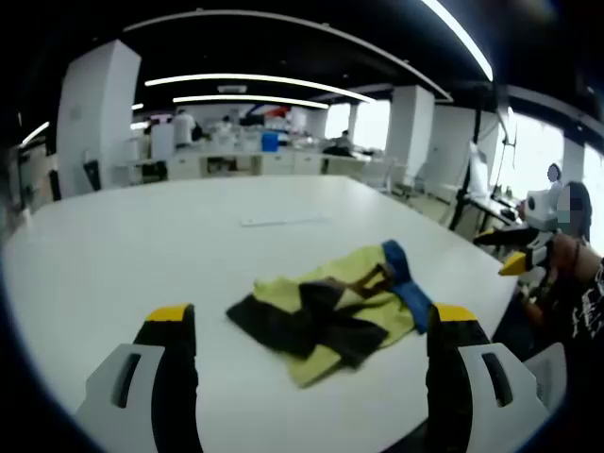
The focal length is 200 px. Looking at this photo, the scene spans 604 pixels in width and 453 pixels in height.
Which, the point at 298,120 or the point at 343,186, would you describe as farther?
the point at 298,120

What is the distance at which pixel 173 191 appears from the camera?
0.76 meters

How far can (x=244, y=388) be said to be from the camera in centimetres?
16.6

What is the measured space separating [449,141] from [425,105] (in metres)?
1.00

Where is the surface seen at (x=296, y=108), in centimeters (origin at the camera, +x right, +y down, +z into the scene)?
(-40.4, -378.7, 594.9)

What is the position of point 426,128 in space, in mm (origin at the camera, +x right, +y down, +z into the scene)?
(2673, -2111, 3656)

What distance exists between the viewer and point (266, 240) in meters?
0.49

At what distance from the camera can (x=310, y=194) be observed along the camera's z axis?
862 millimetres

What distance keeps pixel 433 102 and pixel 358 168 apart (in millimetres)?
3013

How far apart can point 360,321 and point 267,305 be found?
0.451 feet

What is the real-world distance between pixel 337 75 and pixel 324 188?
456.7cm

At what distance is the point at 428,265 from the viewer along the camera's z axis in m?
0.44

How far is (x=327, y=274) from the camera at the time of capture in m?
0.38

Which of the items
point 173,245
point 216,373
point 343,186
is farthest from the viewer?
point 343,186

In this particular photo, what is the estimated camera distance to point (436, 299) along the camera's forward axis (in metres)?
0.33

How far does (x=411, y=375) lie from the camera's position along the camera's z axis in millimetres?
187

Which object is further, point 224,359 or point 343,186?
point 343,186

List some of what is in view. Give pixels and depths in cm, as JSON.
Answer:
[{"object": "white counter", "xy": [142, 255], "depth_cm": 34.5}]
